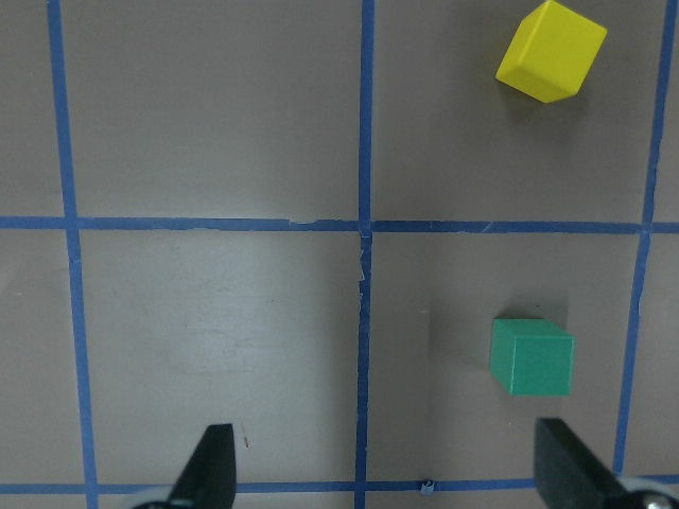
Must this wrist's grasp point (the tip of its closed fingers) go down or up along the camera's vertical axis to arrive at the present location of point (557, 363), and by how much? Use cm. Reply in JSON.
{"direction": "down", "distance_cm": 2.6}

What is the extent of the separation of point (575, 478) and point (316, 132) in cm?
32.9

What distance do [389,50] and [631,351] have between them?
338mm

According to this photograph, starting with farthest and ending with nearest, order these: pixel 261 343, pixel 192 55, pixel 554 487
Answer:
pixel 261 343 > pixel 192 55 > pixel 554 487

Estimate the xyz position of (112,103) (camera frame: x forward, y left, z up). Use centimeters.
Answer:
(38.8, 18.1, 12.1)

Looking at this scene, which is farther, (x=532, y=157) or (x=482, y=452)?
(x=482, y=452)

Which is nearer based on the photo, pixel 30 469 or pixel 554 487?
pixel 554 487

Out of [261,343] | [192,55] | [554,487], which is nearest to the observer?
[554,487]

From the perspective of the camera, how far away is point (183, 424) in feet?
1.429

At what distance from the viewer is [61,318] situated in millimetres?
415

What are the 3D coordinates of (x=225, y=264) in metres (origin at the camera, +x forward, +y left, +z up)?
(0.413, 0.098, -0.007)

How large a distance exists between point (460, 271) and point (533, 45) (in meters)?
0.182

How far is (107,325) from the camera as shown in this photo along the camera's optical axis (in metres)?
0.418

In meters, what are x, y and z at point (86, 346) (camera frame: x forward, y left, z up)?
(0.420, 0.219, -0.077)

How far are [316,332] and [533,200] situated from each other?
21.5 cm

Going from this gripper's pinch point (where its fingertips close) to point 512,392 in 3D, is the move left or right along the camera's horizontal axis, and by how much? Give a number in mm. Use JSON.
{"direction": "right", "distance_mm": 123}

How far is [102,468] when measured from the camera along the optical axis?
439 millimetres

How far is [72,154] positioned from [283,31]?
0.639 feet

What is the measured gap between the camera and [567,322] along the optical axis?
43.4 centimetres

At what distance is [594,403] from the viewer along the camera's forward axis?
448 millimetres

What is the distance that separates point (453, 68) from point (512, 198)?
0.386 ft

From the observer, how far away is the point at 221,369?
1.407ft

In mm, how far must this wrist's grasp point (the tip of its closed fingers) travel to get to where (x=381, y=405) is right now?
291

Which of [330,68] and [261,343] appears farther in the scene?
[261,343]

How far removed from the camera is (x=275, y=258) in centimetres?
41.4

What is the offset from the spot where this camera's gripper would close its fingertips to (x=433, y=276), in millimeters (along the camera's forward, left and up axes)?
(262, -66, 41)

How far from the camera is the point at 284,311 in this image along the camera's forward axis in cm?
42.2
